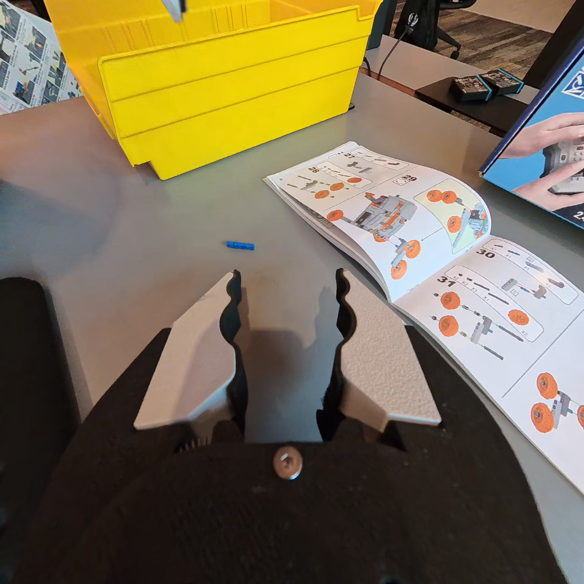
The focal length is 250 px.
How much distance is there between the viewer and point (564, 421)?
143 millimetres

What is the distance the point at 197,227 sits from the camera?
0.23 metres

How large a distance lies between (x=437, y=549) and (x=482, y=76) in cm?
57.3

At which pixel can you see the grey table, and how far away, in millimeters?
(189, 215), 234 millimeters

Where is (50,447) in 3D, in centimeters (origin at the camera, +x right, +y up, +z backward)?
(-12.3, -7.9, -12.5)

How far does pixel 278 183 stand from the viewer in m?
0.25

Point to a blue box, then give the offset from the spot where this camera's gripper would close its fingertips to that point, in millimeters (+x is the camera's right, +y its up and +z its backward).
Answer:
[550,139], offset (206, 108, -40)

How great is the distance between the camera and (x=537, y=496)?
4.99 inches

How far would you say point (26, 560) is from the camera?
0.04 metres

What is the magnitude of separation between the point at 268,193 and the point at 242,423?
0.21m

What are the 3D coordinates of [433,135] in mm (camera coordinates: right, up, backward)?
(179, 198, -309)

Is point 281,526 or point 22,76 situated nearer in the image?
point 281,526

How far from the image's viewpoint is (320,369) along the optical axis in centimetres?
16.0

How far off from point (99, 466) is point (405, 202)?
237 mm

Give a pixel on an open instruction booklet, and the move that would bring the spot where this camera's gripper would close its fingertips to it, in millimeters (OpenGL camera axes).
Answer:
(442, 278), offset (120, -2, -39)

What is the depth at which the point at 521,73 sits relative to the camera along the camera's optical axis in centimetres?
222.0

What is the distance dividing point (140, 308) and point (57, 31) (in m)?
0.35

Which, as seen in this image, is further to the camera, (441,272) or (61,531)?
(441,272)

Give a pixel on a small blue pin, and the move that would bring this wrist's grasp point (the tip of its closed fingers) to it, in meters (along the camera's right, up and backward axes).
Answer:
[240,245], offset (-0.042, 0.027, -0.056)

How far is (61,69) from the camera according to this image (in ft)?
3.17

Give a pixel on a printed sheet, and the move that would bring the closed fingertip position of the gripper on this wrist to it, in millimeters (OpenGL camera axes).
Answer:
[28, 60], offset (-945, 821, -728)

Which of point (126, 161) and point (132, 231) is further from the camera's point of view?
point (126, 161)
